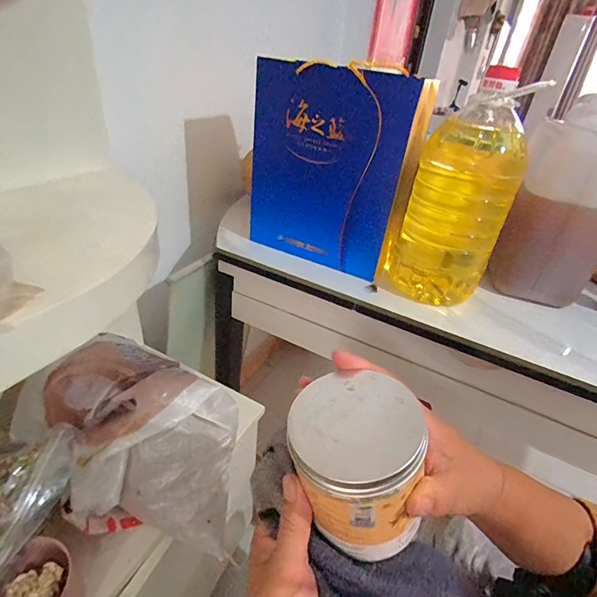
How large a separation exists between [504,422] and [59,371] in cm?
69.8

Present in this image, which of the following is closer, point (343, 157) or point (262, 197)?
point (343, 157)

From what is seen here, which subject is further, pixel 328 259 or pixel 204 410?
pixel 328 259

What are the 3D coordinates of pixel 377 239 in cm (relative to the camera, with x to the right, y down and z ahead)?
(14.0, -10.4, 66.5)

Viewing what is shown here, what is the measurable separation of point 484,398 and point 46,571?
64.9 centimetres

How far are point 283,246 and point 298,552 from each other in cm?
57.2

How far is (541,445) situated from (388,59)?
1433 mm

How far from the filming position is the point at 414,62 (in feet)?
7.17

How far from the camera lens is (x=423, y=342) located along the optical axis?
0.64m

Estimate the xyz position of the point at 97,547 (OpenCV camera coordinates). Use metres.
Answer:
(-0.257, 0.319, 0.485)

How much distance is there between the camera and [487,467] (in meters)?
0.28

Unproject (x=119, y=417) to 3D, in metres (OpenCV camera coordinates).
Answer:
(-0.224, 0.150, 0.475)

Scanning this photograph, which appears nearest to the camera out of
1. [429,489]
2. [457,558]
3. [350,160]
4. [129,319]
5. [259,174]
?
[429,489]

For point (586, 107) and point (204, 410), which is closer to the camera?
point (204, 410)

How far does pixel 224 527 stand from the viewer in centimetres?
52.2

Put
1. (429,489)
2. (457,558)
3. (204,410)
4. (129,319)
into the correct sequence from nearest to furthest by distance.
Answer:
(429,489)
(457,558)
(204,410)
(129,319)

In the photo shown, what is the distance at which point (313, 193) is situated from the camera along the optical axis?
678mm

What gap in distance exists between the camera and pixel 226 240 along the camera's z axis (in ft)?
2.49

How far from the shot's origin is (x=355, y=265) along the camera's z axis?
69.2 centimetres

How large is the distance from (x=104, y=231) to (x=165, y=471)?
0.31 m

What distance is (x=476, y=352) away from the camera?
578 millimetres

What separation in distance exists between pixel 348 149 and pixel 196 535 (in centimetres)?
60.8

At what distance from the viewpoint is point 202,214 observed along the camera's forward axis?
912mm
